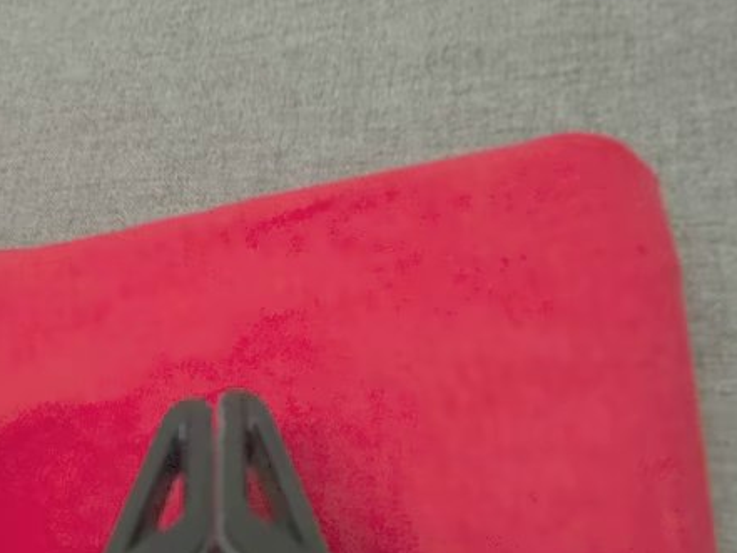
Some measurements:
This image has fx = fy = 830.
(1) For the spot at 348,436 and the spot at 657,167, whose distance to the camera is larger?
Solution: spot at 657,167
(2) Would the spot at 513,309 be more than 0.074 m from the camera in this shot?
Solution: Yes
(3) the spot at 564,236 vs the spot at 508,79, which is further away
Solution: spot at 508,79
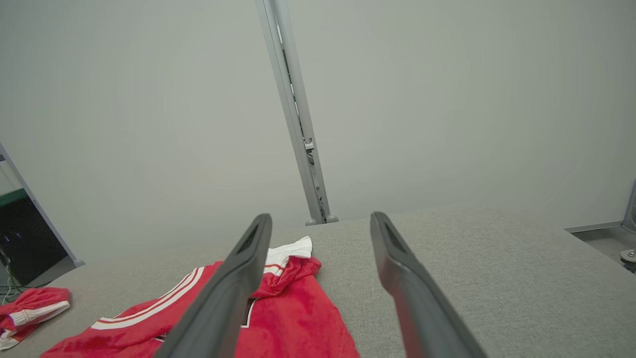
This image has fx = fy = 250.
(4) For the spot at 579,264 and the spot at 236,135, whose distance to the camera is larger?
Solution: spot at 236,135
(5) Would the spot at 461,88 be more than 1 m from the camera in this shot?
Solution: No
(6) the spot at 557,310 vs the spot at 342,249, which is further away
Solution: spot at 342,249
